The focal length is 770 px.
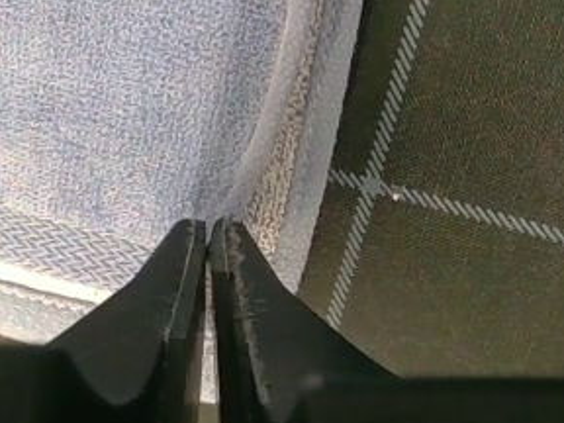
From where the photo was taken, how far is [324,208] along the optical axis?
156 millimetres

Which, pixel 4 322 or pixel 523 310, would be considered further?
pixel 4 322

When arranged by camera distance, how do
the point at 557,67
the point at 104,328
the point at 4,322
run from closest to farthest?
the point at 104,328, the point at 557,67, the point at 4,322

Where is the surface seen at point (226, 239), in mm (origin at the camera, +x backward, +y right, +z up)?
(-140, -10, -5)

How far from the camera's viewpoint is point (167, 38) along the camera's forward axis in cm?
14.4

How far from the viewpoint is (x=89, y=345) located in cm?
8.4

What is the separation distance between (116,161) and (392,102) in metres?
0.057

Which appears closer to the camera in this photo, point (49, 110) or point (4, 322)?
point (49, 110)

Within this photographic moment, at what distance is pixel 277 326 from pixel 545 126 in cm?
7.2

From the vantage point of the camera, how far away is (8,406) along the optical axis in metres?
0.035

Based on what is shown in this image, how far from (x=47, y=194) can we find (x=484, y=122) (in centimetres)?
9.1

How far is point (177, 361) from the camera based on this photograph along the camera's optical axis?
95 mm

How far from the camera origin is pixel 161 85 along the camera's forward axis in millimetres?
148

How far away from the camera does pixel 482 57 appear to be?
0.137 m

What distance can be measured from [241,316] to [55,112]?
77mm

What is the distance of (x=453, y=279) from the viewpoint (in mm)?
157

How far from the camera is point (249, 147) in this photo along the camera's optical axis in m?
0.150

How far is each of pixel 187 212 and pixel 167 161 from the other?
0.038 ft

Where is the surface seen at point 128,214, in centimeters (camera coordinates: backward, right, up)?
(-16.1, -3.3, -0.1)

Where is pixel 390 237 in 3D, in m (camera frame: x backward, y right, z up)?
(-0.156, 0.021, -0.005)

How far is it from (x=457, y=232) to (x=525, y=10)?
4.4cm

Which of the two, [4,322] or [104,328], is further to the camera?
[4,322]

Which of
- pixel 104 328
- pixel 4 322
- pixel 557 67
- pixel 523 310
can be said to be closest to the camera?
pixel 104 328
